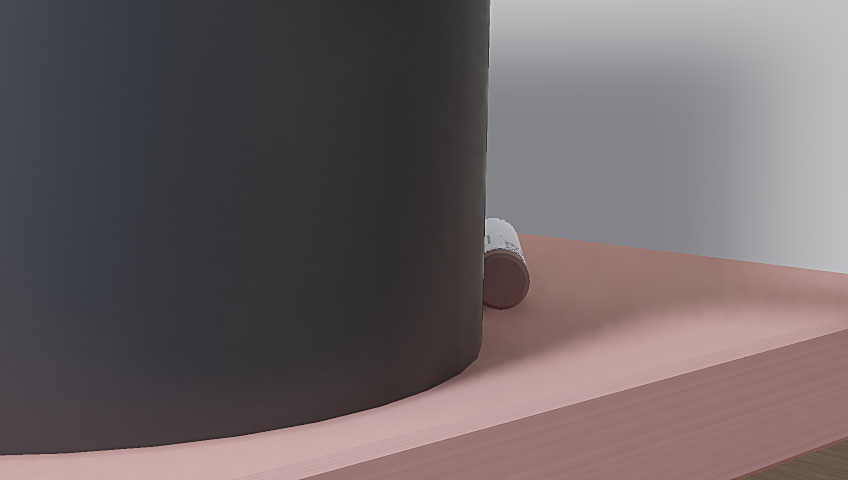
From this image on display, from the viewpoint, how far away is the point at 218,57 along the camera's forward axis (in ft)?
0.748

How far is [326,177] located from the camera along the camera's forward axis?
0.794 ft

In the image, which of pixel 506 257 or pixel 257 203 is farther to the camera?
pixel 506 257

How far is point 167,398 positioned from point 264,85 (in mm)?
52

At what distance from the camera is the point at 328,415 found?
0.249 metres

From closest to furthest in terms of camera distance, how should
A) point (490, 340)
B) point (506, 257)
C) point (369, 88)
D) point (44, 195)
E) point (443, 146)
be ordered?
1. point (44, 195)
2. point (369, 88)
3. point (443, 146)
4. point (490, 340)
5. point (506, 257)

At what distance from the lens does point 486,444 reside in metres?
0.252

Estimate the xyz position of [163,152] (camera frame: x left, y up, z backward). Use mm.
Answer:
(41, 14, -227)

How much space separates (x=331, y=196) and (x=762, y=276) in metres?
0.185

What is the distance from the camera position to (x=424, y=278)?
0.867ft

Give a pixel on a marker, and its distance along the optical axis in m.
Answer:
[503,266], 0.346 m

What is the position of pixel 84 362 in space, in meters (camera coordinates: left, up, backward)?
(0.053, -0.019, -0.229)

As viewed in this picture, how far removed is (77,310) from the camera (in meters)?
0.227

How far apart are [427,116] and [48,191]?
7.0cm

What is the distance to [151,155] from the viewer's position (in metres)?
0.226

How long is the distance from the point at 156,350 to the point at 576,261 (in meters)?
0.210

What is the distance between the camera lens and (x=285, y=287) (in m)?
0.240

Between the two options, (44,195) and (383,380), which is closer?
(44,195)
